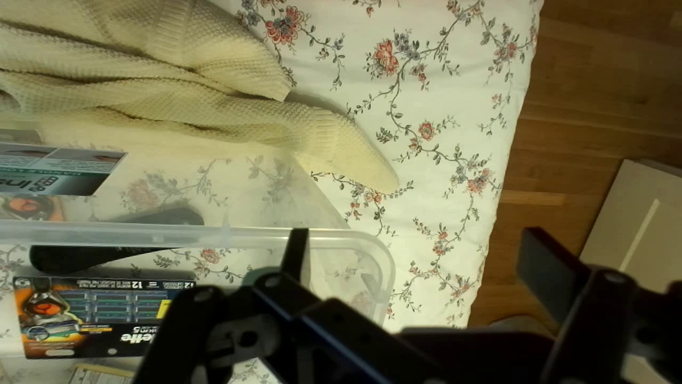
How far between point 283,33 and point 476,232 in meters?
0.425

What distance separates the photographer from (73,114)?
38.1cm

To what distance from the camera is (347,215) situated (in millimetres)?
539

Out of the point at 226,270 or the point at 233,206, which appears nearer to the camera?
the point at 233,206

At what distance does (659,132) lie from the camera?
6.345ft

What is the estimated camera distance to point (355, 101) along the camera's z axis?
19.02 inches

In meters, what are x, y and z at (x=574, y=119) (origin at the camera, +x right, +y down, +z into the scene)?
(1.051, -0.348, 1.786)

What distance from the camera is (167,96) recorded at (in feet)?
1.243

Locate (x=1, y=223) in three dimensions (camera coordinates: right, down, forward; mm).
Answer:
(-163, 13, 186)

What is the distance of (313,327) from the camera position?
0.088 m

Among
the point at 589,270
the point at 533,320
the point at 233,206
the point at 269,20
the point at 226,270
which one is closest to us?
the point at 589,270

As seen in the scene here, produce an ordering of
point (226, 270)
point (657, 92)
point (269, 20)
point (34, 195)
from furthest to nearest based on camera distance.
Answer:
point (657, 92) → point (226, 270) → point (269, 20) → point (34, 195)

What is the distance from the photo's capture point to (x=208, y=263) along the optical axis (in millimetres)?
522

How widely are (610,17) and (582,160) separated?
0.638 metres

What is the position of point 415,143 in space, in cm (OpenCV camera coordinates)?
(9.9, -7.1, 53.4)

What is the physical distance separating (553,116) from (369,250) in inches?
71.40

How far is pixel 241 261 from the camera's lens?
0.532 metres

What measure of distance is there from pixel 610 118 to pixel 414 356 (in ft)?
7.134

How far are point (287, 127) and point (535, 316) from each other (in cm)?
238.7

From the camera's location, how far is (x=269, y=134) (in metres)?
0.429

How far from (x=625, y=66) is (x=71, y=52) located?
2075mm

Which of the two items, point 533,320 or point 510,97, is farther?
point 533,320
